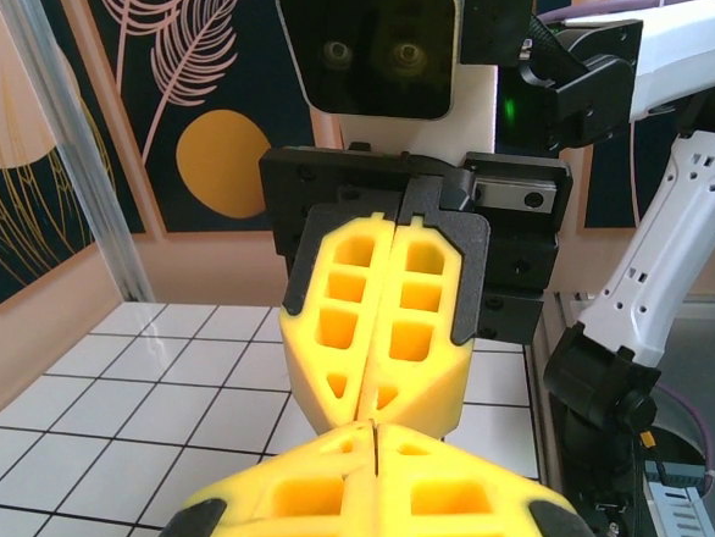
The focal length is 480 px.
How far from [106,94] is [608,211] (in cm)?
78.9

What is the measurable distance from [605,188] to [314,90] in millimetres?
644

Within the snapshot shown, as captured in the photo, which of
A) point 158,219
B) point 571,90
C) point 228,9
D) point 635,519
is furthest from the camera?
point 158,219

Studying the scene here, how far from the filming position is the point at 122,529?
485mm

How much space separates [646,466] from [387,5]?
53.1 centimetres

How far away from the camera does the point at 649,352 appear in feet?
1.294

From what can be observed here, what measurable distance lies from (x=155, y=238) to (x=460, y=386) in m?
0.872

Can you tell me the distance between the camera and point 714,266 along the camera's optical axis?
677 mm

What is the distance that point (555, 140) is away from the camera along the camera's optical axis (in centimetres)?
22.9

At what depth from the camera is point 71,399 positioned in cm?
67.0

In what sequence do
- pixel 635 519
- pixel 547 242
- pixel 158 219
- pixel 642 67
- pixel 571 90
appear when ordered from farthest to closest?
pixel 158 219
pixel 635 519
pixel 642 67
pixel 571 90
pixel 547 242

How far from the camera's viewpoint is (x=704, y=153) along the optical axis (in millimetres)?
367

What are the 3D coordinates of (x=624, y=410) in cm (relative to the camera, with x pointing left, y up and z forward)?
(-22.6, -12.0, 40.1)

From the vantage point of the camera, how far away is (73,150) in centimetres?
80.5

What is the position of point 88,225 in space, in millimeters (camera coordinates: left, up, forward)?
(477, 77, 860)

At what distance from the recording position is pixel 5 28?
71.2cm

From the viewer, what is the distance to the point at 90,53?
2.436ft

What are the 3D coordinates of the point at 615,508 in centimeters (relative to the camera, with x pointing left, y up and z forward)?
(-23.5, -21.9, 43.0)

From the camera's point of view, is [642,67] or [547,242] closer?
[547,242]

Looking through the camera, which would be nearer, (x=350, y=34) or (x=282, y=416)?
(x=350, y=34)

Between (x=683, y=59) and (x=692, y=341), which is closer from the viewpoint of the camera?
(x=683, y=59)

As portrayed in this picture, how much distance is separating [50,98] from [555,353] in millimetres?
821

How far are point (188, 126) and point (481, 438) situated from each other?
0.628 m
